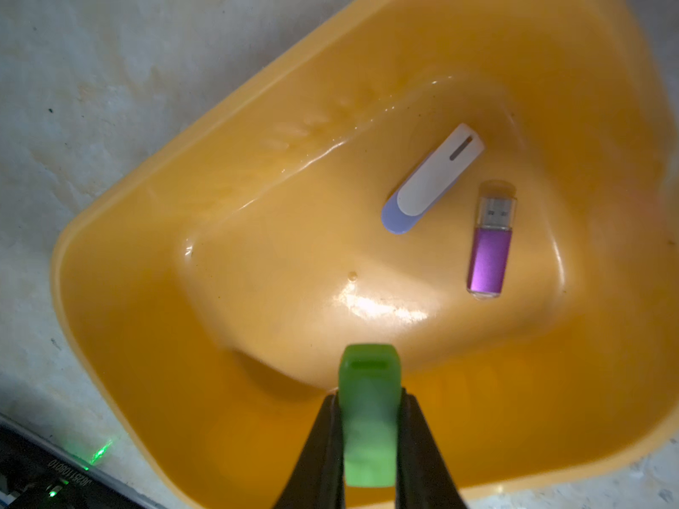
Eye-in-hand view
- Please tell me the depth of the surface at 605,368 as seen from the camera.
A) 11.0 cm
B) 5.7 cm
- A)
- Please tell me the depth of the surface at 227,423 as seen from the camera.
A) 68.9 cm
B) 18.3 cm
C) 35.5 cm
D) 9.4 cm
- B)
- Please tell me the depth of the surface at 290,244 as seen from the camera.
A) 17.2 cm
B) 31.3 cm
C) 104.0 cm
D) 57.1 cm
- A)
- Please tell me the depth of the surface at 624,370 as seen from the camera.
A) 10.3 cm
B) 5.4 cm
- A)
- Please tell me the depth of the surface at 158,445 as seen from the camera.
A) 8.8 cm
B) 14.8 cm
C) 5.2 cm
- B)
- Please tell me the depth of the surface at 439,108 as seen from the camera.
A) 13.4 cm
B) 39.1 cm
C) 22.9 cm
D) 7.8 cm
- A)
